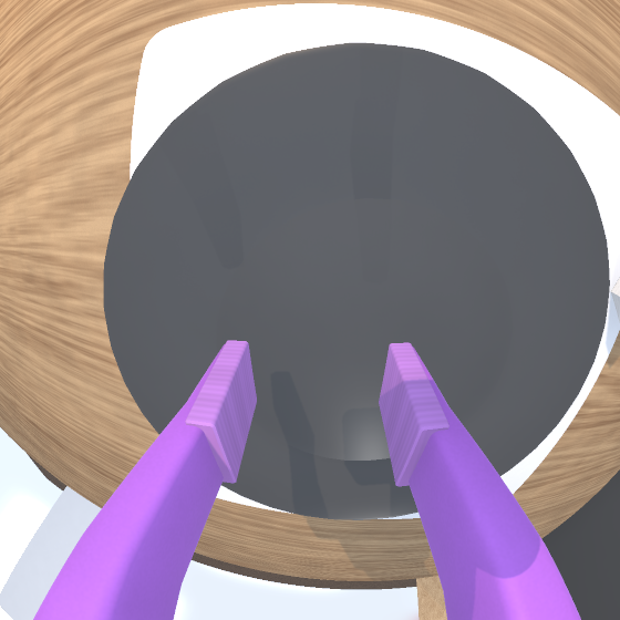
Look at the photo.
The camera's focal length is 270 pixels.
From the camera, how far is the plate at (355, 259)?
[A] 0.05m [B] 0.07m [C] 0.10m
[C]
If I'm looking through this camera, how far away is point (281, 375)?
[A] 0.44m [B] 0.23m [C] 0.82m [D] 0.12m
[D]
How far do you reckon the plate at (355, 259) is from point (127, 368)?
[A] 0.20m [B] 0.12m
[B]
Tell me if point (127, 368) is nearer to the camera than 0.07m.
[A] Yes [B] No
[B]
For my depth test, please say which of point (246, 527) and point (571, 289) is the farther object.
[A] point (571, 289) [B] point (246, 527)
[B]
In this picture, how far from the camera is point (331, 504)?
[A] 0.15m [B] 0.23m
[A]
